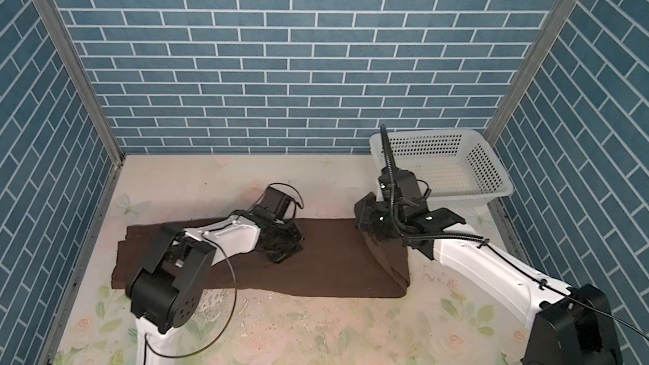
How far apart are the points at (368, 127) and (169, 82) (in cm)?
60.7
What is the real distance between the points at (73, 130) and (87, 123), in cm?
8.0
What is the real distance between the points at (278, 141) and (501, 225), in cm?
71.7
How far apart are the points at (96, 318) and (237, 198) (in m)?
0.48
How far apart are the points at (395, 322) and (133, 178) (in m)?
0.86
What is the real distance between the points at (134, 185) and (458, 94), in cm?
99.5
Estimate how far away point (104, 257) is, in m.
1.00
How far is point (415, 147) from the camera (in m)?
1.19
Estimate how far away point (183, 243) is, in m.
0.58
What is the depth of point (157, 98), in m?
1.10
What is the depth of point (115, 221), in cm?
107.9
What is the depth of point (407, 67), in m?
1.03
